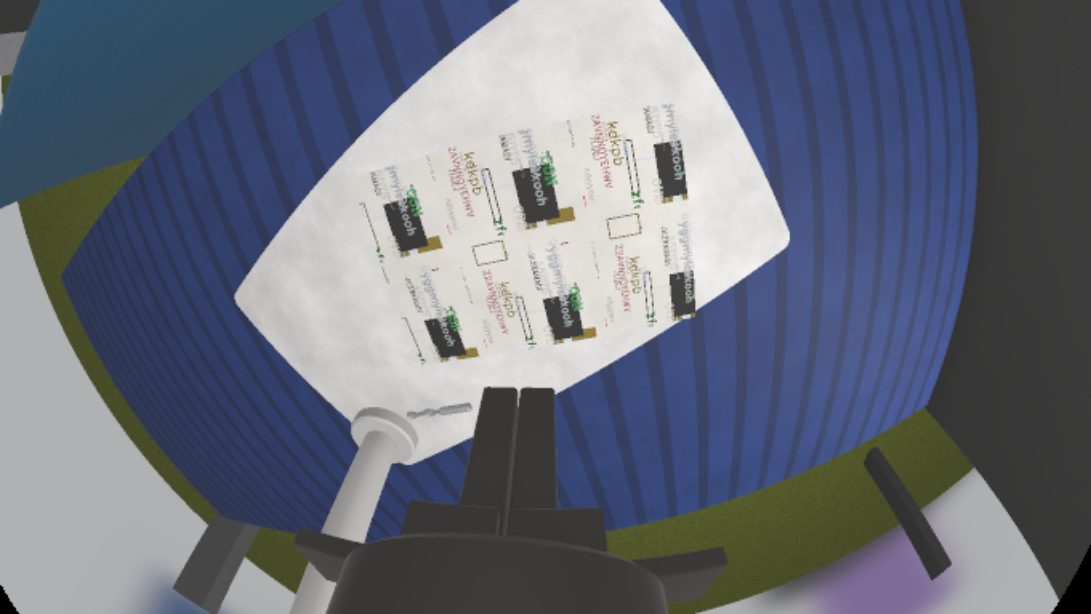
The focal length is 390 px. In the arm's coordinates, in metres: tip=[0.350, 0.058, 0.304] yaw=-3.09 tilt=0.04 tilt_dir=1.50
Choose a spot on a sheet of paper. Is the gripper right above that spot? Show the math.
Sheet of paper: at (537, 234)
Where the gripper would land: (535, 233)
Offset right in the picture ≈ 0.001 m
Offset up in the picture ≈ -0.002 m
Picture right, in the arm's axes = (cos(yaw), sin(yaw)) = (cos(-3.09), sin(-3.09)) = (-0.999, -0.052)
Picture up, in the arm's axes = (-sin(yaw), cos(yaw)) = (0.052, -0.999)
Move = offset right × picture right + offset up × picture up = 0.001 × (-0.999, -0.052) + (-0.002) × (0.052, -0.999) = (-0.001, 0.002) m
Target = tip + move = (0.350, 0.058) + (-0.001, 0.002) = (0.349, 0.060) m
Length of the move = √((-0.001)² + 0.002²) = 0.002 m
Lined up (within 0.02 m)? 0.002 < 0.02, so yes
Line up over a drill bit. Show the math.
Drill bit: at (441, 411)
Where the gripper would land: (535, 233)
Offset right in the picture ≈ -0.112 m
Offset up in the picture ≈ -0.211 m
Picture right, in the arm's axes = (cos(yaw), sin(yaw)) = (cos(-3.09), sin(-3.09)) = (-0.999, -0.052)
Picture up, in the arm's axes = (-sin(yaw), cos(yaw)) = (0.052, -0.999)
Move = offset right × picture right + offset up × picture up = -0.112 × (-0.999, -0.052) + (-0.211) × (0.052, -0.999) = (0.101, 0.217) m
Target = tip + move = (0.350, 0.058) + (0.101, 0.217) = (0.451, 0.275) m
Length of the move = √(0.101² + 0.217²) = 0.239 m
Lined up to begin with (within 0.02 m)? 0.239 ≥ 0.02, so no
